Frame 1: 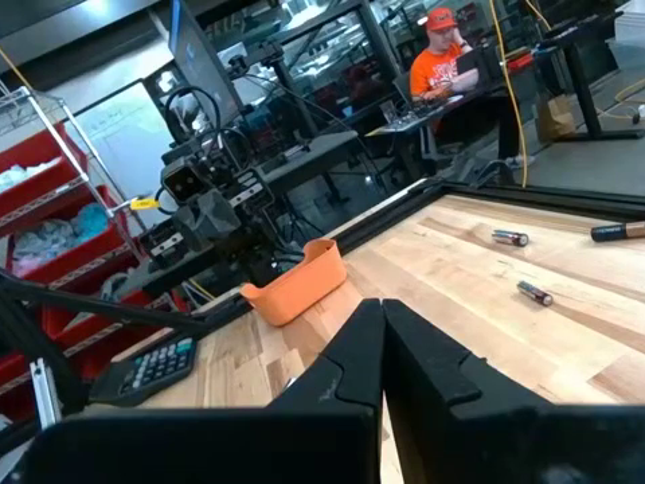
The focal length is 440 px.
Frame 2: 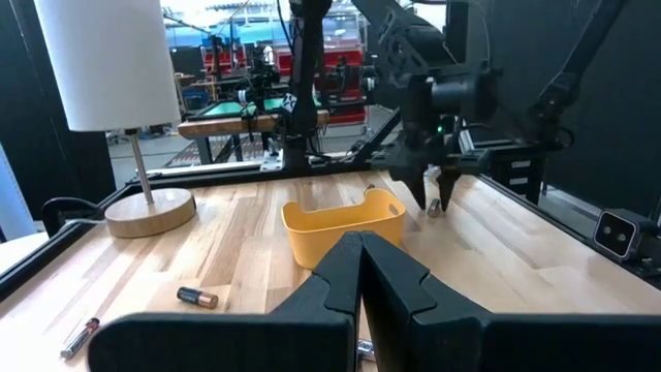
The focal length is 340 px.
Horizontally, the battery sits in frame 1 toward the right.
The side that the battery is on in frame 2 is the left.
